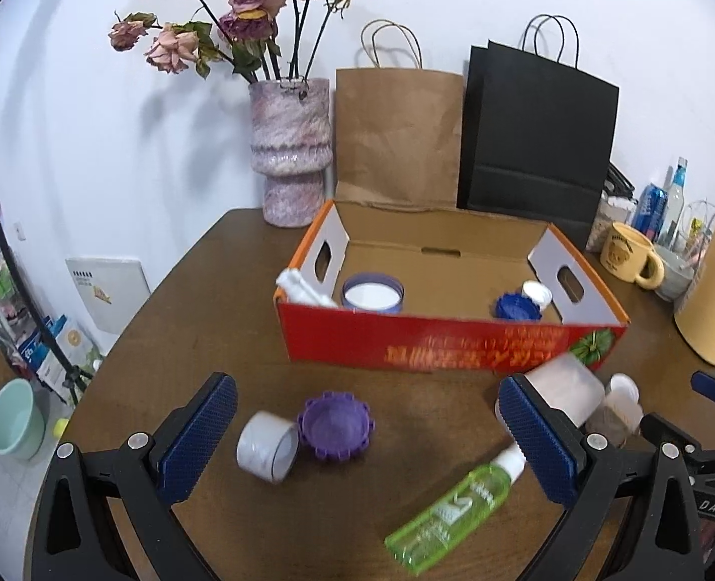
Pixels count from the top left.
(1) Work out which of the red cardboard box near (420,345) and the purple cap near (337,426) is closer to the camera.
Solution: the purple cap
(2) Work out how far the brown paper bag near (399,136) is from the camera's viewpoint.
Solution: 43 cm
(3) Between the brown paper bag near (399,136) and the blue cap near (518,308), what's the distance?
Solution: 31 cm
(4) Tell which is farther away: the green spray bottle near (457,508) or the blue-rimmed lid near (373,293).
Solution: the blue-rimmed lid
